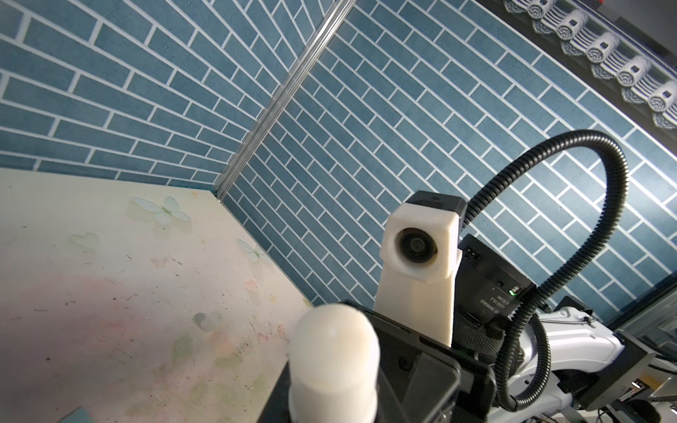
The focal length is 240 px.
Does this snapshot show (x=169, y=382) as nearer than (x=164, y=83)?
Yes

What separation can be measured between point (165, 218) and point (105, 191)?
4.23 inches

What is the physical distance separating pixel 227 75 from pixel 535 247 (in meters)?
0.841

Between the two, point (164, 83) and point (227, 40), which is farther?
point (227, 40)

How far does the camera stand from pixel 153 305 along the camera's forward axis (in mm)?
371

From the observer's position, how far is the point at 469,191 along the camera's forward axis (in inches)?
24.39

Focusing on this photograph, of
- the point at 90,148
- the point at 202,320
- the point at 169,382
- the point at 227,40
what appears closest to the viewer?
the point at 169,382

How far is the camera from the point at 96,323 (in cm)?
30.4

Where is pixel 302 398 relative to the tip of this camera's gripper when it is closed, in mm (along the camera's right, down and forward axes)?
(-6, -13, -36)

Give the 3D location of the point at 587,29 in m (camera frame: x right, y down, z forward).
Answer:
(0.575, -0.421, 0.532)

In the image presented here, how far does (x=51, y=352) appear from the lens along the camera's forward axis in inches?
10.12

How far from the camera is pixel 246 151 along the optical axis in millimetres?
763

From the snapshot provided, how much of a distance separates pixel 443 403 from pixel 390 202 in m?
0.607

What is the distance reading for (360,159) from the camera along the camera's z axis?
0.689 m

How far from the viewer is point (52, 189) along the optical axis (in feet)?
1.282

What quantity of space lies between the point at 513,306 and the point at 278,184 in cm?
69.8

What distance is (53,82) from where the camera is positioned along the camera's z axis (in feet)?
1.162

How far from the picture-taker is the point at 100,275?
0.348 m

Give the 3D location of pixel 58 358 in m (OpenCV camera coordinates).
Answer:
(-0.296, 0.128, 0.257)

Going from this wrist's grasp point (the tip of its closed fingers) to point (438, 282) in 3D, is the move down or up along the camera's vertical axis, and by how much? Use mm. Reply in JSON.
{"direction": "up", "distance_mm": 30}

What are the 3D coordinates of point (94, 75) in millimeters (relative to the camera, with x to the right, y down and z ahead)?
(-377, -235, 382)

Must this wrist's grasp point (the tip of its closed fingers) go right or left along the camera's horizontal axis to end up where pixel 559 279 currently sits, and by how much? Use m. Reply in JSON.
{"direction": "right", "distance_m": 0.145}

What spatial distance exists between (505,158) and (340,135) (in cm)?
43.4

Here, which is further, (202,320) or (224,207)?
(224,207)

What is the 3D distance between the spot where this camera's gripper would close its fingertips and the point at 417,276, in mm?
53

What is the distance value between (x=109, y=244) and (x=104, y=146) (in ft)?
0.668

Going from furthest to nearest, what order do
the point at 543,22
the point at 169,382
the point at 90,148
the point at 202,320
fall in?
1. the point at 543,22
2. the point at 90,148
3. the point at 202,320
4. the point at 169,382
